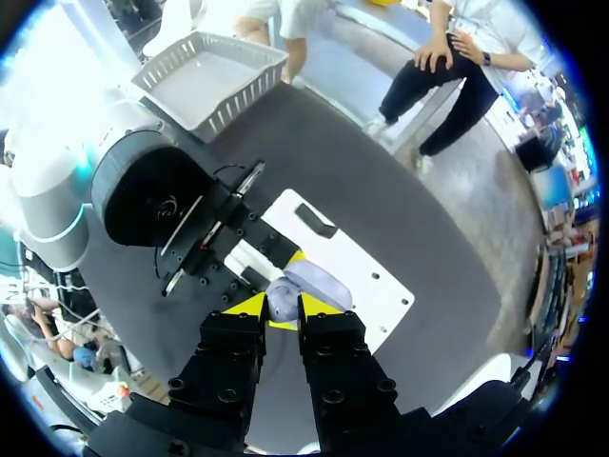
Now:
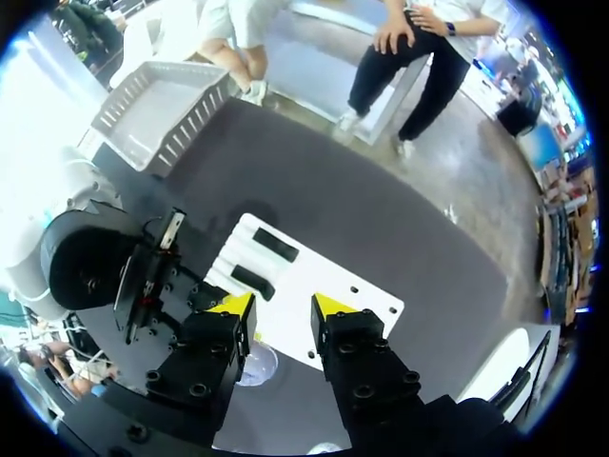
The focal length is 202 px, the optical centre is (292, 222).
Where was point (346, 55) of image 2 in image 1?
[380, 63]
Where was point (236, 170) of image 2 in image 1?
[282, 149]
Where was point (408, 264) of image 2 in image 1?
[422, 262]
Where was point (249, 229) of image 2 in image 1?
[291, 204]
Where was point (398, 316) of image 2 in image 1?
[408, 308]
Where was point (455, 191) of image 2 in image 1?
[463, 213]
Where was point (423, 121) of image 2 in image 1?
[445, 140]
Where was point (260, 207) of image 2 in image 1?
[301, 186]
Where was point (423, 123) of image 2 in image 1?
[445, 142]
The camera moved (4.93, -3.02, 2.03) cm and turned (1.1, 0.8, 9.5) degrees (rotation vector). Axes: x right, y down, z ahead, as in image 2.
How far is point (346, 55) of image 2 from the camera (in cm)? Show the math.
Same point in image 1: (380, 63)
Lens distortion: too large to triangulate
Depth by eye ~ 123.6 cm
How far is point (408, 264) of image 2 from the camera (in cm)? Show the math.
Same point in image 1: (422, 262)
Lens distortion: too large to triangulate
Depth by eye ~ 28.7 cm
